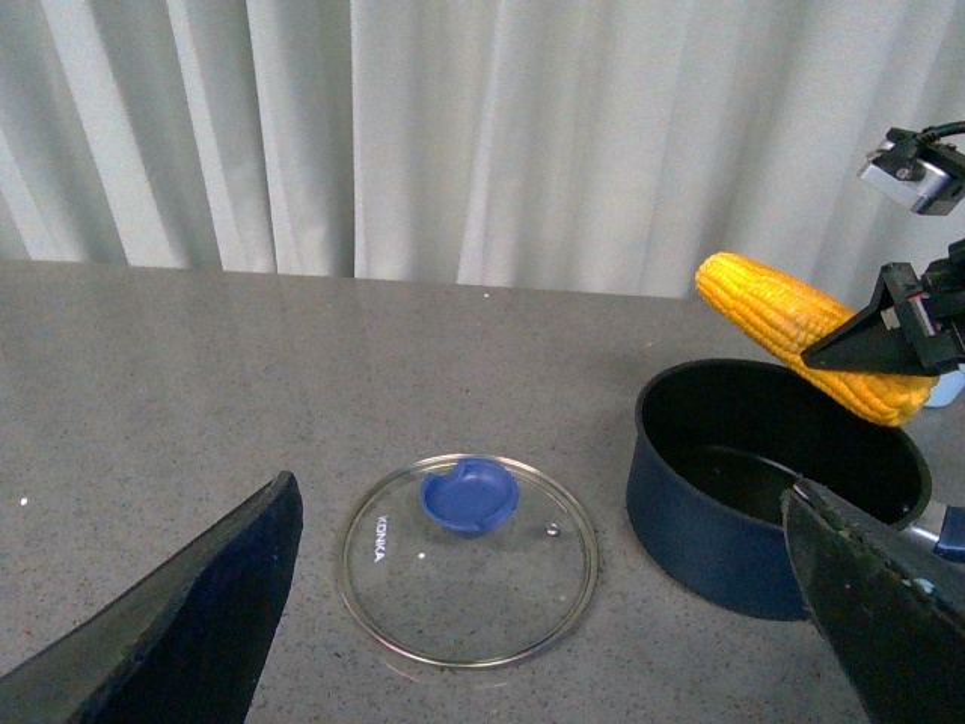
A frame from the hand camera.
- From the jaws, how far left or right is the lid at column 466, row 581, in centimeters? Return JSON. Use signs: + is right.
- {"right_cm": -1.7}
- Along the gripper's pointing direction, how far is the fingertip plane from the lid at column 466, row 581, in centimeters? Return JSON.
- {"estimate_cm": 17.9}
